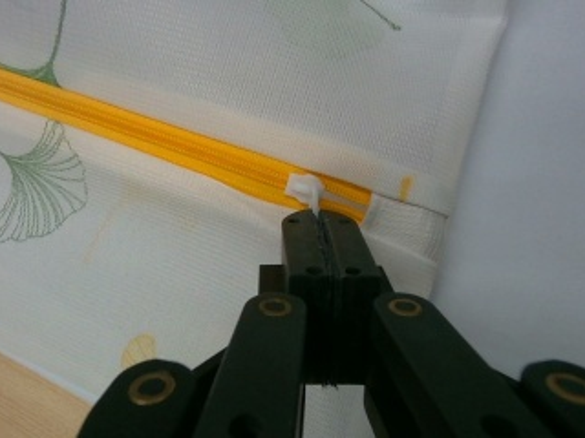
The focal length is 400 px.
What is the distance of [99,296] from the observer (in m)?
0.173

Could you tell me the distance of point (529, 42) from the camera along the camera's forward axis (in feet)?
0.418

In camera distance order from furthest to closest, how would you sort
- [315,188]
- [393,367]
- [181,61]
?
1. [181,61]
2. [315,188]
3. [393,367]

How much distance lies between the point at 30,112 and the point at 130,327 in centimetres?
10.7

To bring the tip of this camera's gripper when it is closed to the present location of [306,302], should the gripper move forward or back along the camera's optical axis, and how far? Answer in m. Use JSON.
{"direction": "back", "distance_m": 0.033}

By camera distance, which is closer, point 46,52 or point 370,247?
point 370,247

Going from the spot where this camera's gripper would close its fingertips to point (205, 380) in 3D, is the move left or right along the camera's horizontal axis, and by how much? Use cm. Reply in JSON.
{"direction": "left", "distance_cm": 1.9}

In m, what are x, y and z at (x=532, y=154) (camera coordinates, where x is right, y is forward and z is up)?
(0.075, 0.125, 0.020)

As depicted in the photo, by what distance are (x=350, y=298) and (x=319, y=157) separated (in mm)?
64

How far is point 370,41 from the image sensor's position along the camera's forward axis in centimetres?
13.9

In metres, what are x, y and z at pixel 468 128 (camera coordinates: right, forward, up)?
(0.057, 0.131, 0.030)

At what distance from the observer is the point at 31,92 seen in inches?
6.86

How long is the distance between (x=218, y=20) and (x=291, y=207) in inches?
3.10

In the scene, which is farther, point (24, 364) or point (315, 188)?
point (24, 364)

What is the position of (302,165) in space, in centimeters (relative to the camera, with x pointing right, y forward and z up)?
(0.3, 13.3, 1.8)

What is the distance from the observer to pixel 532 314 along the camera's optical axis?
12.2 cm

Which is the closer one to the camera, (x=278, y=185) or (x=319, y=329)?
(x=319, y=329)

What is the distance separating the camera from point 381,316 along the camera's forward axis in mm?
69

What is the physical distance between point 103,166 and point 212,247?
5.9 cm

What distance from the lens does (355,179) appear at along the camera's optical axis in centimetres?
12.4

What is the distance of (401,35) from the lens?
137 mm

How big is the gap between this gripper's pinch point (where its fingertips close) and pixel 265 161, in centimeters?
4.1

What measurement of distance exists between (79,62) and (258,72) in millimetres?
84

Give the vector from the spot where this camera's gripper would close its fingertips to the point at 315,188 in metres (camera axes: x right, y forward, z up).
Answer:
(0.002, 0.010, 0.016)

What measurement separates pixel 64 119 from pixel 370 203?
13.8 centimetres

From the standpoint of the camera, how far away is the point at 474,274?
5.02 inches

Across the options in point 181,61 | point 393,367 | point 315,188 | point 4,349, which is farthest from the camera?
point 4,349
